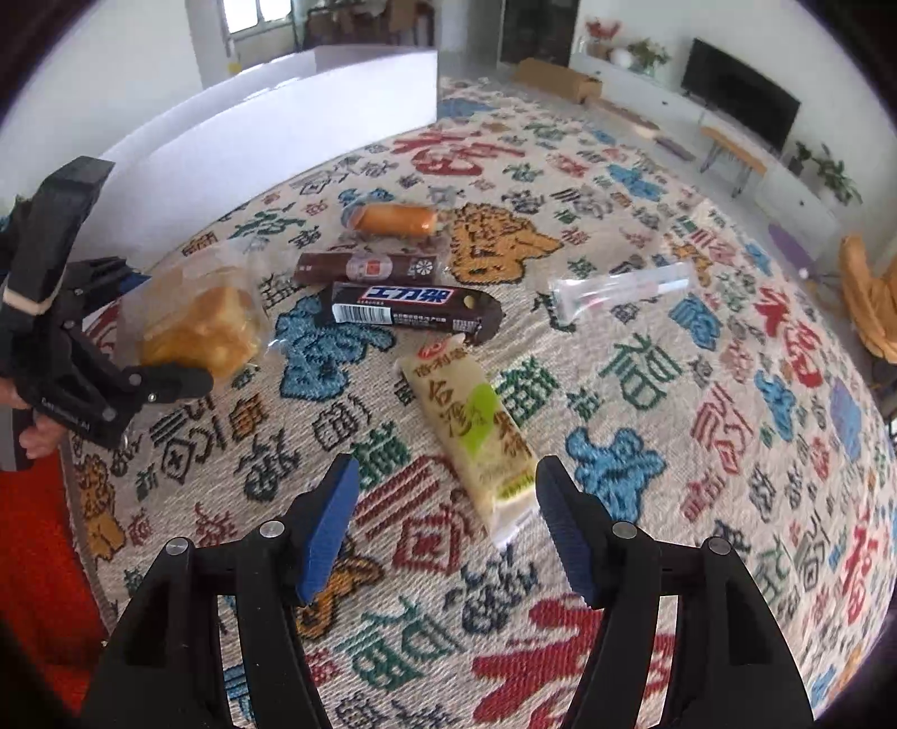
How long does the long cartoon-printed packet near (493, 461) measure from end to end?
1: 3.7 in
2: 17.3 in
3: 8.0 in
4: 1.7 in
1
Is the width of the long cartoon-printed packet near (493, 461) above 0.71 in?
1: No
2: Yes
2
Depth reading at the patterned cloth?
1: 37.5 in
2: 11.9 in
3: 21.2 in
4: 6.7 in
4
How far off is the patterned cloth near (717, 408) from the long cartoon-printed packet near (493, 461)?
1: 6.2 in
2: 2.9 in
1
